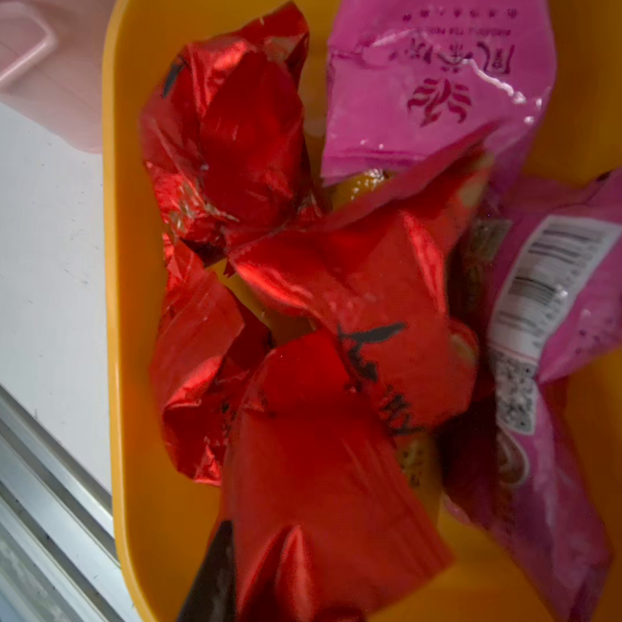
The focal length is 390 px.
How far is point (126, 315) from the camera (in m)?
0.131
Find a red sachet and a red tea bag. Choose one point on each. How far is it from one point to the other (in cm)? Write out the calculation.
Red sachet: at (214, 343), depth ≈ 11.2 cm
Red tea bag: at (357, 271), depth ≈ 8.2 cm
Difference in the image plane ≈ 3.7 cm
Depth difference = 11.2 − 8.2 = 3.0 cm
Straight-line distance = √(difference in the image plane² + depth difference²) = √(3.7² + 3.0²) = 4.8 cm
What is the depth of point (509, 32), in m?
0.092
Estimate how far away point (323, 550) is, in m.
0.061
